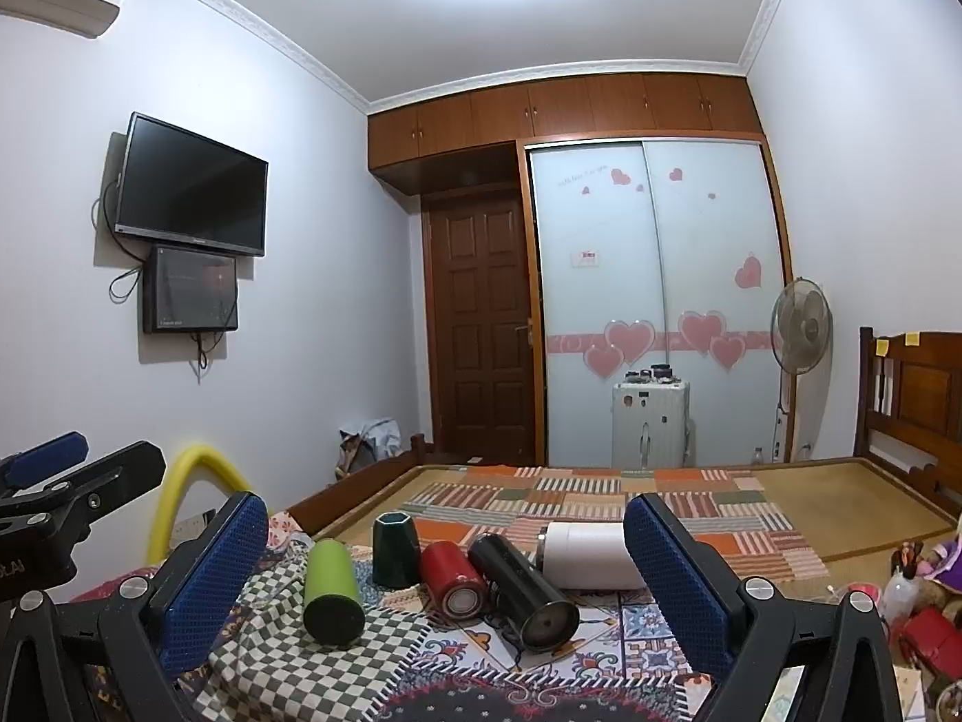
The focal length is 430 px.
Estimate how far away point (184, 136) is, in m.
1.15
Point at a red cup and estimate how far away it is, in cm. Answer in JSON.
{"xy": [453, 581], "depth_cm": 42.4}
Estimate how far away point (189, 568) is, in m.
0.08
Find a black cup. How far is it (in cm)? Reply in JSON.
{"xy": [525, 592], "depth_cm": 38.0}
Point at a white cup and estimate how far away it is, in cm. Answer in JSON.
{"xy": [587, 554], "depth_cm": 44.1}
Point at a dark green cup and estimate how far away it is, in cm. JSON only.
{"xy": [396, 547], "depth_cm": 51.5}
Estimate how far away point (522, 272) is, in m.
2.92
